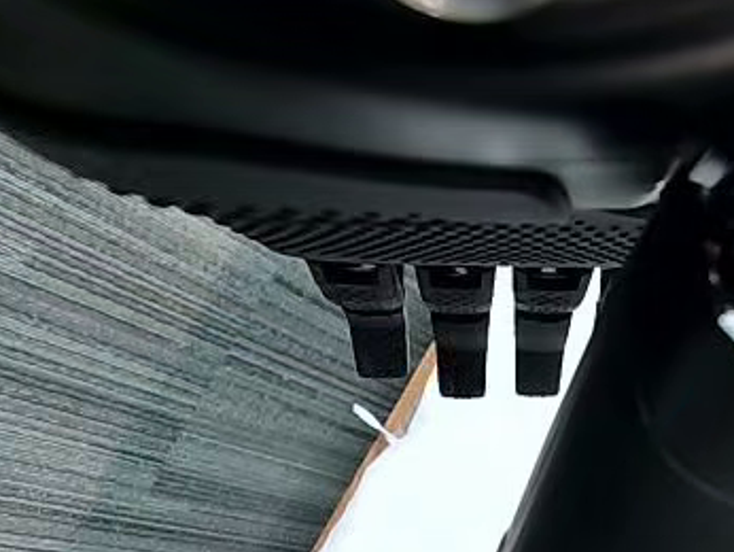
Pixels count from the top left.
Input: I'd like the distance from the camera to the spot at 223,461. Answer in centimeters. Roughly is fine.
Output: 91 centimeters
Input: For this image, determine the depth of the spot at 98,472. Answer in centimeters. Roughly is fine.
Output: 84 centimeters
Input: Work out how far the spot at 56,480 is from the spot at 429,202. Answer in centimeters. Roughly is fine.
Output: 87 centimeters
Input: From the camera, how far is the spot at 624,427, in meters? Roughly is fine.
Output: 0.07 meters
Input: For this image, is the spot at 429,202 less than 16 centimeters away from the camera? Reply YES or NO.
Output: YES
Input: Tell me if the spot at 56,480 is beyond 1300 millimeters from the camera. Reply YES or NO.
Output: NO
